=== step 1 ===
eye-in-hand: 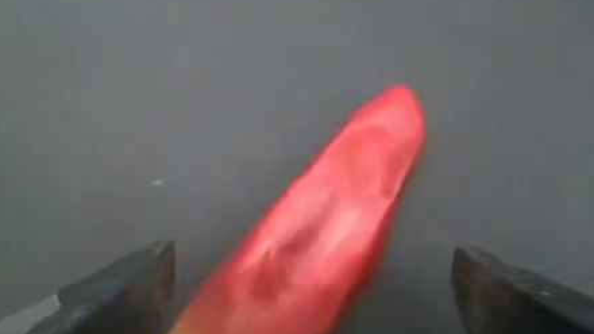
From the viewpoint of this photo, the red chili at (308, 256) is 0.12 m away.
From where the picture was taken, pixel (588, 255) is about 0.15 m away.
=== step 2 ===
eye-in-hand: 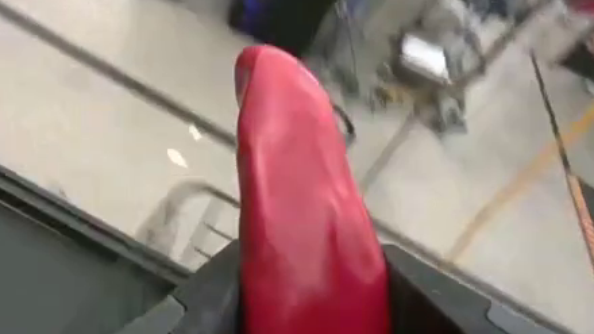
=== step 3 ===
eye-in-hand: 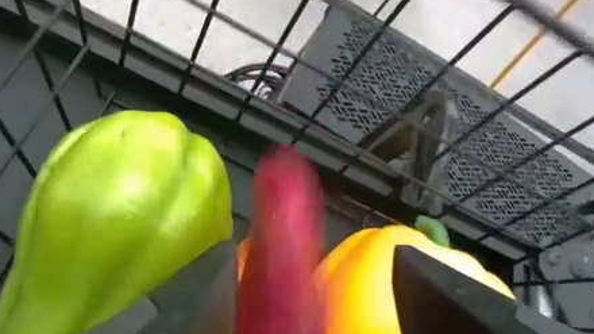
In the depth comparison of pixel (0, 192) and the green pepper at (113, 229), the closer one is the green pepper at (113, 229).
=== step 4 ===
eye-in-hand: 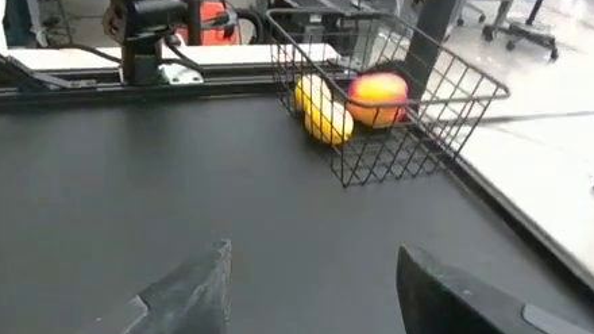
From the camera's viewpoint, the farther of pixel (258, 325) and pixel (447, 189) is pixel (447, 189).
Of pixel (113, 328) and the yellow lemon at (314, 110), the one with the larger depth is the yellow lemon at (314, 110).
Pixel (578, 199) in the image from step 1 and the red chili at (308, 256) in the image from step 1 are 0.10 m apart.
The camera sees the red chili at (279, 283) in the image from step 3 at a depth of 0.12 m.
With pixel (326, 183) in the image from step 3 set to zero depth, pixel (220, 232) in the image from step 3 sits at -0.08 m.
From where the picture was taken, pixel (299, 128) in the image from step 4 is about 0.62 m away.
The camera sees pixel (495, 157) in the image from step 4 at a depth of 2.39 m.
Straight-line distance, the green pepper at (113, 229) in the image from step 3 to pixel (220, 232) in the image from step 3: 0.04 m.
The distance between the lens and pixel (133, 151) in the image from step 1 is 0.15 m.
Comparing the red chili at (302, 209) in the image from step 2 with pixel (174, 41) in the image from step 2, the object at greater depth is pixel (174, 41) in the image from step 2.
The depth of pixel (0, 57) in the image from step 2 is 1.53 m.
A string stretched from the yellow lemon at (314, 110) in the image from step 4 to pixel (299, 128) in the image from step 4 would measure 0.04 m.
